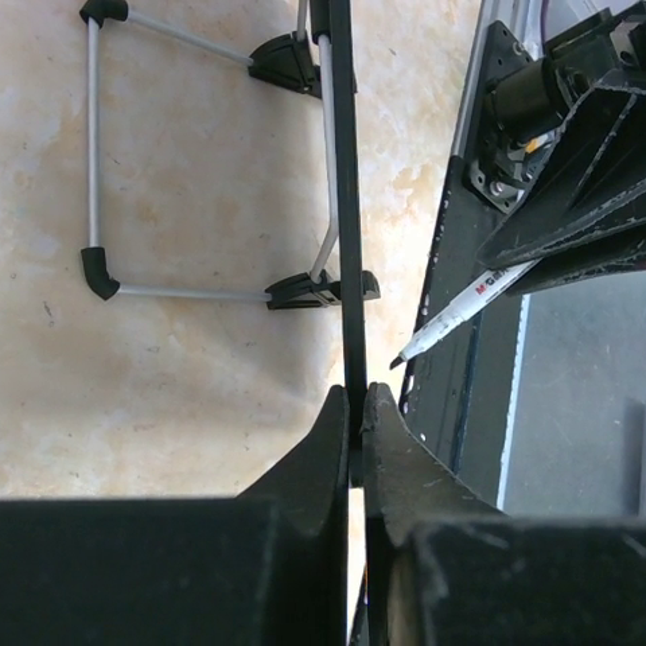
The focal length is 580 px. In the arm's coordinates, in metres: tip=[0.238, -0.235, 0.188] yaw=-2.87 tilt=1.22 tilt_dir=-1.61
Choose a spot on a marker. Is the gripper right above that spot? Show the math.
Marker: at (495, 281)
Going straight down, the gripper lands at: (127, 429)
Offset right in the image ≈ 0.082 m
Offset up in the image ≈ 0.052 m
Image right, in the arm's axes = (cos(yaw), sin(yaw)) = (cos(-2.87), sin(-2.87)) = (-0.963, -0.268)
Image up, in the arm's axes = (-sin(yaw), cos(yaw)) = (0.268, -0.963)
Move = offset right * image right + offset up * image up = 0.082 * (-0.963, -0.268) + 0.052 * (0.268, -0.963) = (-0.065, -0.072) m
New position = tip + move = (0.238, -0.235) + (-0.065, -0.072) = (0.173, -0.307) m
Length of the move = sqrt((-0.065)^2 + (-0.072)^2) = 0.097 m
Lined up (within 0.02 m)? 0.097 >= 0.02, so no
